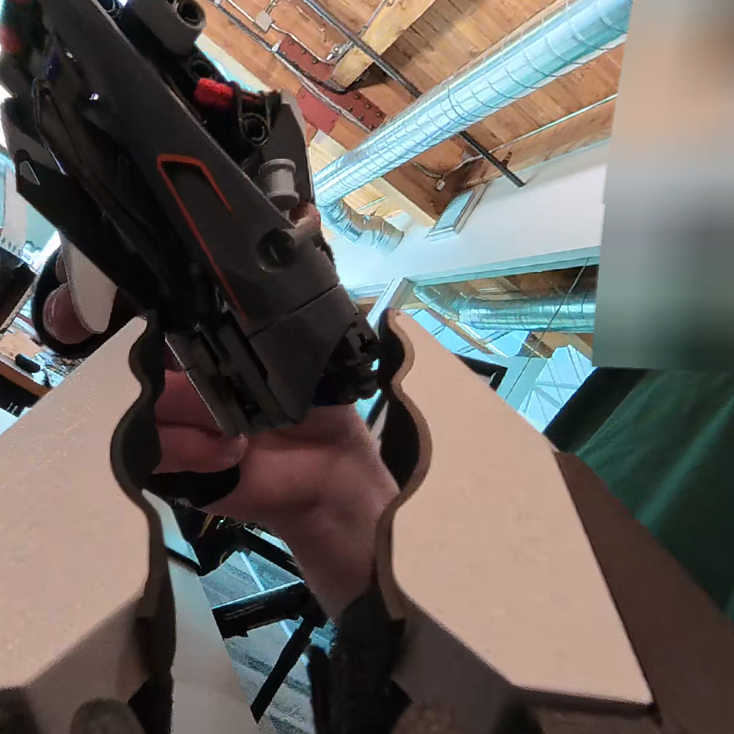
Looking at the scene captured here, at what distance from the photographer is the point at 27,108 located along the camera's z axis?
13.1 centimetres

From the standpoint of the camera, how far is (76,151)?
127 mm

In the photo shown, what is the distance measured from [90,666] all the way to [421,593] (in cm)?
3.7

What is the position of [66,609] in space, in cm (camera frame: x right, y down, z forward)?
(-3.4, 2.7, 6.4)

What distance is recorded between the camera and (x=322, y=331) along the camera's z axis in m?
0.133

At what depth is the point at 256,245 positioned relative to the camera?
0.125 metres

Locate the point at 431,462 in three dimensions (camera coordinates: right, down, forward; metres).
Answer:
(0.008, 0.014, 0.092)

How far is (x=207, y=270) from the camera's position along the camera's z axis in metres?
0.129

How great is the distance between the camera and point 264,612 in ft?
1.983

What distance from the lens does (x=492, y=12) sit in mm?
3626

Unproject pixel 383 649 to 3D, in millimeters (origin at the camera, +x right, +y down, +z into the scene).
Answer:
(1, 35, 76)

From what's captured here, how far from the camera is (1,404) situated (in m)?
1.802

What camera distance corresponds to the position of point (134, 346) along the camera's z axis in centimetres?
11.2
